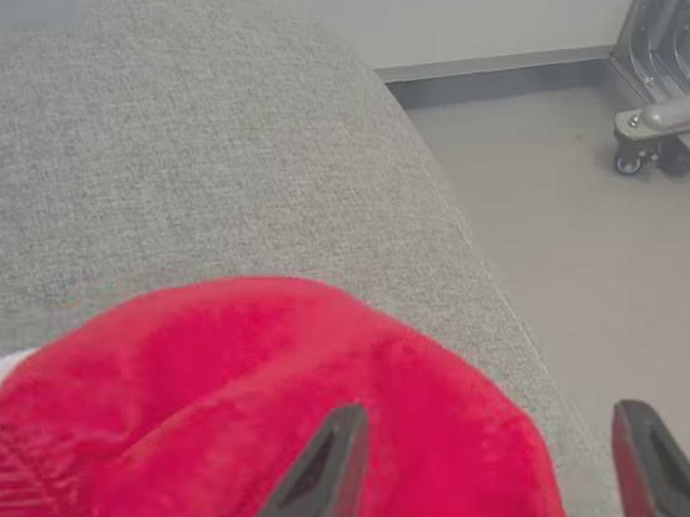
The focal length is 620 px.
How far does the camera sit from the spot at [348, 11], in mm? Roughly 691 millimetres
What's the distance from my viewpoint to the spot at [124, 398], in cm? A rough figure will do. Roughly 15 centimetres
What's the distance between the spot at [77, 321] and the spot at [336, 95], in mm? Roughly 141 millimetres
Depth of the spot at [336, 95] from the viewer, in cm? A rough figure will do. Roughly 28 centimetres
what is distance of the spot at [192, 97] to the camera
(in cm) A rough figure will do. Roughly 26 centimetres
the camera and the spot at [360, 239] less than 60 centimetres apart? Yes
